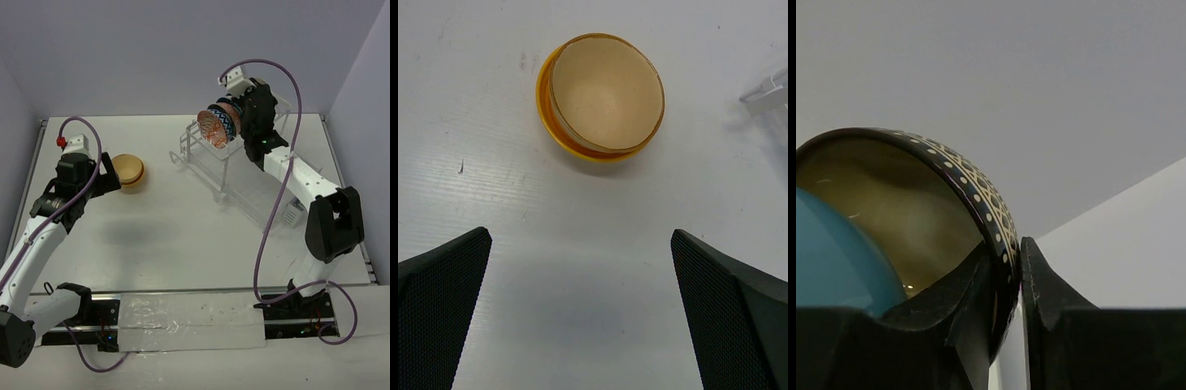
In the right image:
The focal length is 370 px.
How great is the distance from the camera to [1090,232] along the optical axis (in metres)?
0.559

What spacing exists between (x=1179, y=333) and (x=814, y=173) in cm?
14.8

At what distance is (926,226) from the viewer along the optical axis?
17.3 centimetres

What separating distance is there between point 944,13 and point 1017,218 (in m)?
0.335

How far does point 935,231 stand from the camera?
17.2 centimetres

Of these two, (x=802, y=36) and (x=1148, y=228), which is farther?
(x=1148, y=228)

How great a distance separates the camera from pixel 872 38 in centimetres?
31.5

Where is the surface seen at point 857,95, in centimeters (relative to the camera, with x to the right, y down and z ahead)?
(-12.6, -9.5, 35.9)

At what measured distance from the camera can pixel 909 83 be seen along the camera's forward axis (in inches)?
13.93

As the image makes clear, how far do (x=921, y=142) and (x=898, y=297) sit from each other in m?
0.053

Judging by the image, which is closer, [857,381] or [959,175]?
[857,381]

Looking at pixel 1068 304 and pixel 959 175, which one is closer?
pixel 1068 304

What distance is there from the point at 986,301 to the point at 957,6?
10.45 inches

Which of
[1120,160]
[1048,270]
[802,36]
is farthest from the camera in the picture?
[1120,160]

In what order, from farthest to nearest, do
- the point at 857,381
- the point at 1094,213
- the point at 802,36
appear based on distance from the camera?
the point at 1094,213, the point at 802,36, the point at 857,381

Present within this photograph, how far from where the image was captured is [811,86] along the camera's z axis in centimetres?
34.7

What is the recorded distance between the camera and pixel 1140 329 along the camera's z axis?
0.031 meters

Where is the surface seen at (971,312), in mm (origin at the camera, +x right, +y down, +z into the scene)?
(-4, 26, 82)

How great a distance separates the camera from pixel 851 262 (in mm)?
113

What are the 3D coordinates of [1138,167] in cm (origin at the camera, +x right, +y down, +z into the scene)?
(20.6, -3.8, 49.3)

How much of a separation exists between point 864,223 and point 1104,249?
0.426 meters

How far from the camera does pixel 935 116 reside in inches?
15.31

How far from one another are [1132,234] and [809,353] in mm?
521
